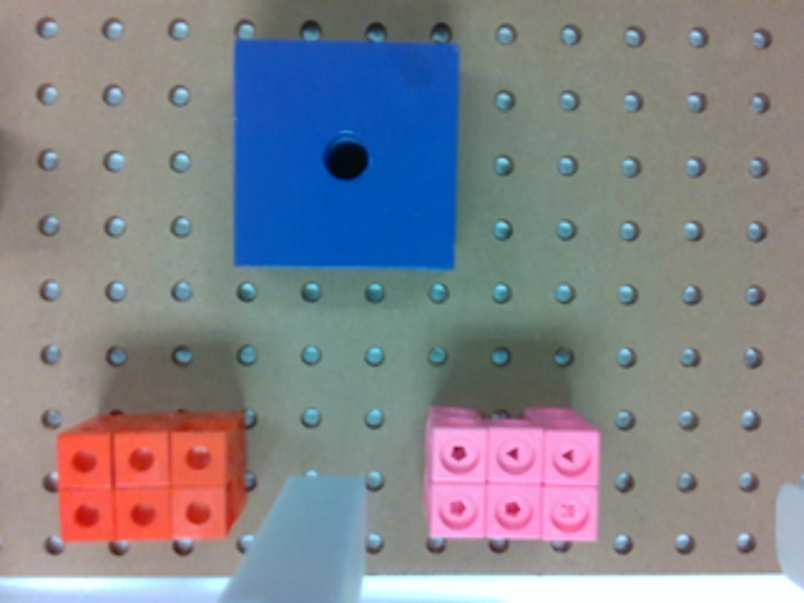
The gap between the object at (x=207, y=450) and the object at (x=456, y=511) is 6.9 centimeters.
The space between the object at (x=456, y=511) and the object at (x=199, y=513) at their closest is 6.9 centimeters.
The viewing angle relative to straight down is 3°.
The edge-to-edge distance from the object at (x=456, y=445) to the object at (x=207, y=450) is 6.9 centimeters.
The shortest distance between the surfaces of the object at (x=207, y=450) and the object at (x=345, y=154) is 5.8 centimeters.
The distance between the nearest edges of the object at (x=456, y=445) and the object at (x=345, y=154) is 5.3 centimeters.
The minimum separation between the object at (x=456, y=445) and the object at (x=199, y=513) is 6.9 centimeters.
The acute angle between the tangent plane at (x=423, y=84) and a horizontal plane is 1°.
